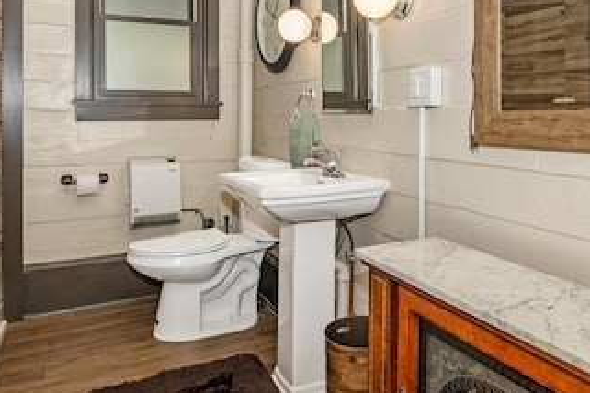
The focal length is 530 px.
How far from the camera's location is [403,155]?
199 cm

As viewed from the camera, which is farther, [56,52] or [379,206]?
[56,52]

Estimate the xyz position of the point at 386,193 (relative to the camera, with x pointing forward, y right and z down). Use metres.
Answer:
(2.10, 0.37, -0.02)

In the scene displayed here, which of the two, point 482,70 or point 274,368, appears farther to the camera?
point 274,368

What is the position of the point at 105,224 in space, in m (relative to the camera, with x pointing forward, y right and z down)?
(3.37, -1.13, 0.15)

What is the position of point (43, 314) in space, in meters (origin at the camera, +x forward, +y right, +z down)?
(3.30, -1.42, 0.64)

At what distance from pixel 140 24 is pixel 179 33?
240 millimetres

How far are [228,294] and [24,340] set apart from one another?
104 cm

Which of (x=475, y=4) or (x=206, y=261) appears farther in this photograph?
(x=206, y=261)

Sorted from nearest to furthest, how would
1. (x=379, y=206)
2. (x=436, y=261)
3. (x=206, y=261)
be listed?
1. (x=436, y=261)
2. (x=379, y=206)
3. (x=206, y=261)

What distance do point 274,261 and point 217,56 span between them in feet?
4.51

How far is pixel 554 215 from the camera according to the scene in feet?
4.52

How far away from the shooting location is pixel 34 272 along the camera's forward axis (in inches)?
128

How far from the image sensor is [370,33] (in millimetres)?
2107

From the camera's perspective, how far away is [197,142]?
3492 mm

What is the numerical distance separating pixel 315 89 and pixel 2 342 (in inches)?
80.0

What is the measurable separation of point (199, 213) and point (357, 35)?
1.77 metres

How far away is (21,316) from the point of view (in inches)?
127

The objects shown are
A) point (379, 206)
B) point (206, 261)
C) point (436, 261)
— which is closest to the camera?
point (436, 261)

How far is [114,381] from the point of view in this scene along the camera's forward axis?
2510mm

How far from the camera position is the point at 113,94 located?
326 cm

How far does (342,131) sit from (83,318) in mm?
1892

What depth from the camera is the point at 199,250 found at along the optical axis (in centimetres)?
275
